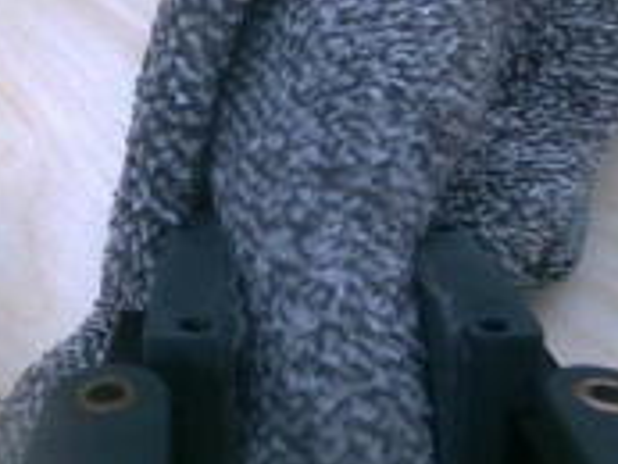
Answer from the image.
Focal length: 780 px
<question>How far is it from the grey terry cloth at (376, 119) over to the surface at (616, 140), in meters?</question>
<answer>0.075 meters</answer>
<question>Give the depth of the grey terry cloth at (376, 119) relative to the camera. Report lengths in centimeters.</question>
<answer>9.0 centimeters</answer>
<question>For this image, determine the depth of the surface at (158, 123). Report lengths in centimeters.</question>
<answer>9.3 centimeters</answer>
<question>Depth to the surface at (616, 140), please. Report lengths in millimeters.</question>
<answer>147 millimeters</answer>
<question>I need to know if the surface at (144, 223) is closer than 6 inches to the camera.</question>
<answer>yep</answer>
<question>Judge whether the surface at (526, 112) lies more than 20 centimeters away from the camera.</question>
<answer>nope</answer>
